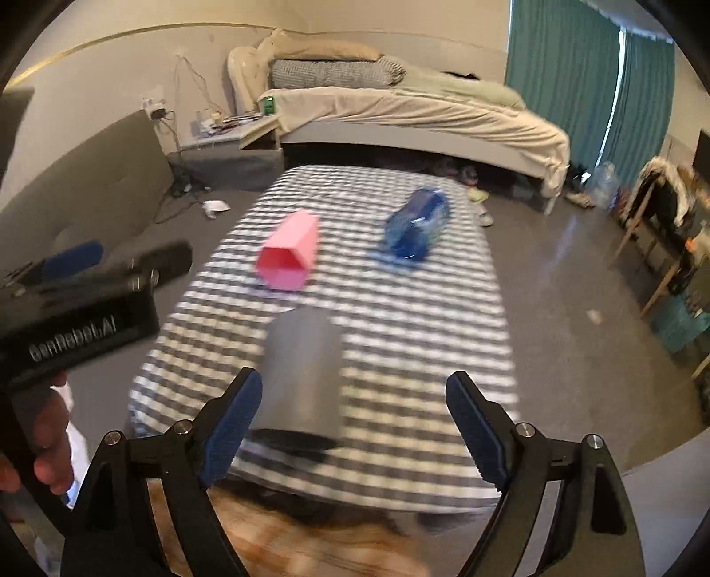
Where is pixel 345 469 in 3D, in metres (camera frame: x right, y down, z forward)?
(-0.007, 0.137, 0.188)

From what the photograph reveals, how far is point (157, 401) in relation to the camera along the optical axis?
21.3 cm

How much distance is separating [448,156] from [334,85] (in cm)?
90.3

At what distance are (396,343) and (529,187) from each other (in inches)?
79.42

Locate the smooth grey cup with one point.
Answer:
[301, 377]

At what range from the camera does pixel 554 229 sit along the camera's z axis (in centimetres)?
137.1

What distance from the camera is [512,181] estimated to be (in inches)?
64.65

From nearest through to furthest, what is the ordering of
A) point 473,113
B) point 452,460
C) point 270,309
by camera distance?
point 452,460, point 270,309, point 473,113

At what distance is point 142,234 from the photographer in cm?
77.0

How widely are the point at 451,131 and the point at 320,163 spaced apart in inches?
36.87

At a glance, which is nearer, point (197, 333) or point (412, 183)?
point (197, 333)

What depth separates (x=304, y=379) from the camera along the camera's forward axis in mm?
177

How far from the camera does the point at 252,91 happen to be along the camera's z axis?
1.288 m

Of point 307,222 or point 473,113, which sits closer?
point 307,222

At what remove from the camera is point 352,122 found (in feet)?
4.457

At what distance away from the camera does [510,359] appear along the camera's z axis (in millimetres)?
253

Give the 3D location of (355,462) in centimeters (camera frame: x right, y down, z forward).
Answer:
(0.0, 13.2, 19.2)

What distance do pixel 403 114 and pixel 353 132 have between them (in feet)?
1.024
